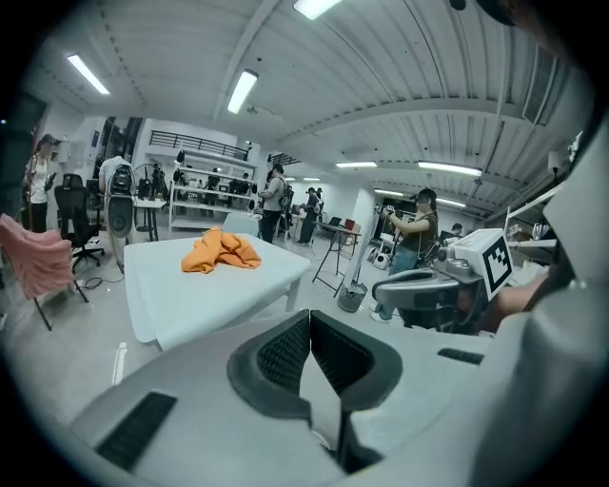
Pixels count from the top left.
Nearer to camera: the spot at (271, 185), or the spot at (357, 219)? Tell me briefly.
Answer:
The spot at (271, 185) is in front.
Which of these is closer to the viewer: the spot at (373, 144) or the spot at (310, 211)? Tell me briefly.
Answer:
I'd say the spot at (373, 144).
The spot at (283, 115) or the spot at (258, 171): which one is farther away from the camera? Tell me briefly.
Answer:
The spot at (258, 171) is farther.
Camera distance of the spot at (364, 157)? Tell me briefly.
Answer:
Close to 346 cm.
How much distance lies between the spot at (364, 157) and the spot at (258, 171), point to point? Tell me briefly.
Answer:
My estimate is 297 cm.
